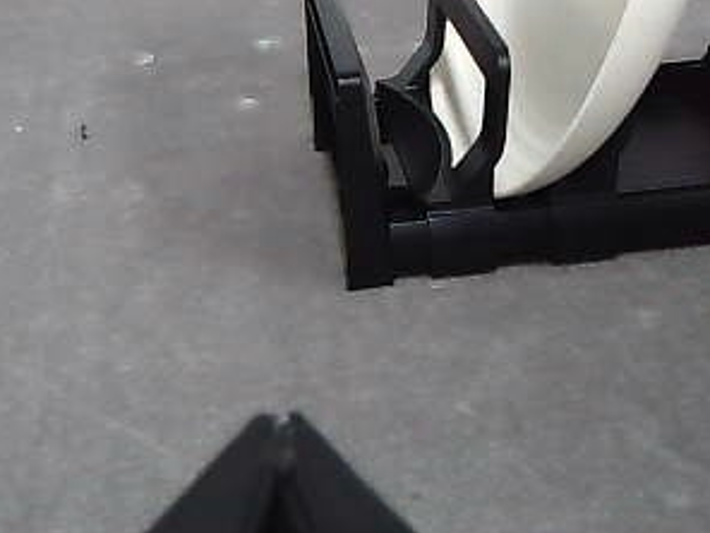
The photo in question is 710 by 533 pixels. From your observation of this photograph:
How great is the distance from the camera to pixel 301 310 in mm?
366

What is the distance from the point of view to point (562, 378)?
33.3 cm

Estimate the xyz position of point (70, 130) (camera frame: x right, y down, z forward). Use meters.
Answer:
(-0.130, -0.062, 0.488)

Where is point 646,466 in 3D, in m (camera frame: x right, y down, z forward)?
(0.078, 0.054, 0.302)

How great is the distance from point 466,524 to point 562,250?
4.91 inches

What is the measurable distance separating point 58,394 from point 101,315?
1.65 inches

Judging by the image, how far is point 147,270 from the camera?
0.39 meters

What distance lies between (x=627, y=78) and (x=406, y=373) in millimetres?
108

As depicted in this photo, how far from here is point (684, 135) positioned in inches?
17.53

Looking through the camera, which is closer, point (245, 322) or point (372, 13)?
point (245, 322)

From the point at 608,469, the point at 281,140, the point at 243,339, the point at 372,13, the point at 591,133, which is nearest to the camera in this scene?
the point at 608,469

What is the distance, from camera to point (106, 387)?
336mm

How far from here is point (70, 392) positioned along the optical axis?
334 mm

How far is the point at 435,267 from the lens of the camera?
37.7 centimetres

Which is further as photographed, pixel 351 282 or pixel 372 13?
pixel 372 13

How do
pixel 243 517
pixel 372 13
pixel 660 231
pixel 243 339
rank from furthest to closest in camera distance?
pixel 372 13
pixel 660 231
pixel 243 339
pixel 243 517

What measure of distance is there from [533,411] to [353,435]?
2.07 inches

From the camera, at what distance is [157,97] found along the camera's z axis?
51.5 centimetres

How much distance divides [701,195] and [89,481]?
0.732 ft

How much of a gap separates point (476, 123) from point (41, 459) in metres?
0.21

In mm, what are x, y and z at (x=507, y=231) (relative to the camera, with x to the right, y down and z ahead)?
(51, -12, 374)

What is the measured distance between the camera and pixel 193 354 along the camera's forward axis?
349 millimetres

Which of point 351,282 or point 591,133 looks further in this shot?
point 351,282
